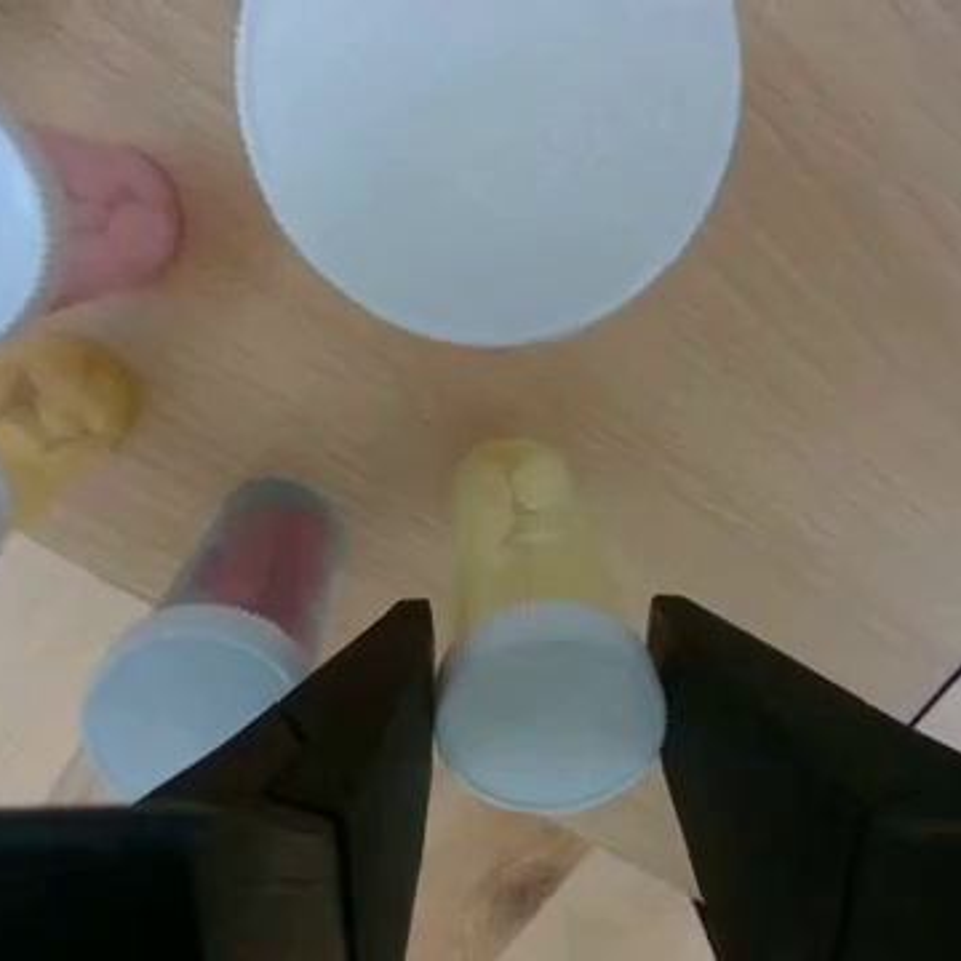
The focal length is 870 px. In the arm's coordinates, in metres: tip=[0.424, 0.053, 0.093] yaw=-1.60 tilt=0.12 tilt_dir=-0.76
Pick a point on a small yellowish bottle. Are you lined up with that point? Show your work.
Small yellowish bottle: at (532, 535)
Where the gripper would land: (539, 639)
Gap right in the picture ≈ 0.001 m
Gap up in the picture ≈ 0.011 m
Picture right, in the arm's axes = (cos(yaw), sin(yaw)) = (cos(-1.60), sin(-1.60)) = (-0.029, -1.000)
Picture up, in the arm's axes = (-sin(yaw), cos(yaw)) = (1.000, -0.029)
Move = gap right * picture right + gap up * picture up = 0.001 * (-0.029, -1.000) + 0.011 * (1.000, -0.029) = (0.011, -0.001) m
Target = tip + move = (0.424, 0.053) + (0.011, -0.001) = (0.435, 0.052) m
Distance to move = sqrt(0.011^2 + (-0.001)^2) = 0.011 m
Lined up (within 0.02 m)? 0.011 < 0.02, so yes
